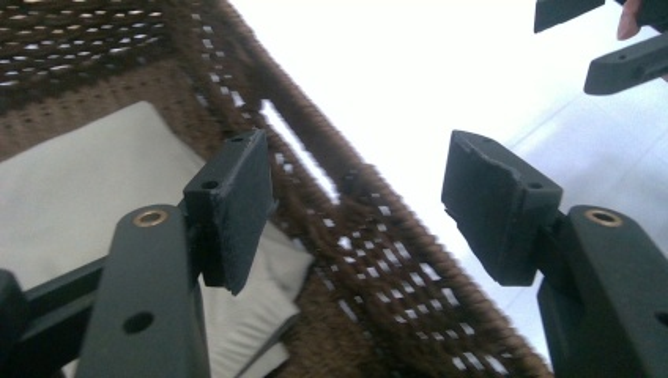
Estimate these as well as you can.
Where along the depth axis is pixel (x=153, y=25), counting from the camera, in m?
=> 0.285 meters
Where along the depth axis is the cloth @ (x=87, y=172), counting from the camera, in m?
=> 0.214 meters
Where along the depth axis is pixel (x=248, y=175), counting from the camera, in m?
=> 0.094 meters
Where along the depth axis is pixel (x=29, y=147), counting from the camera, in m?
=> 0.236 meters
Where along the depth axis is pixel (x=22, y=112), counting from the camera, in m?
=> 0.246 meters
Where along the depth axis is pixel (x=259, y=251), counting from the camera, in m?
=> 0.216 meters
